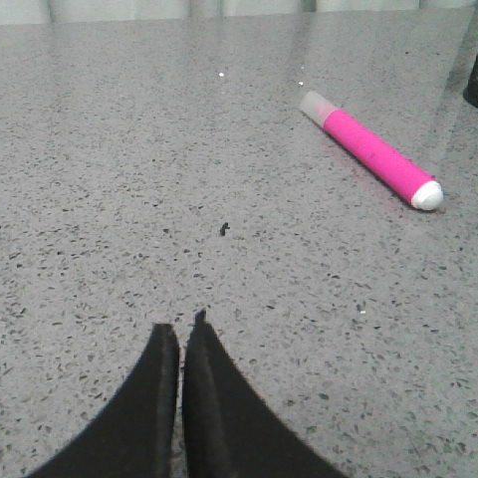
- Find the pen. Give the pixel, then the depth in metres. (Use 'can't see it' if it's out of view.)
= (371, 152), 0.271m
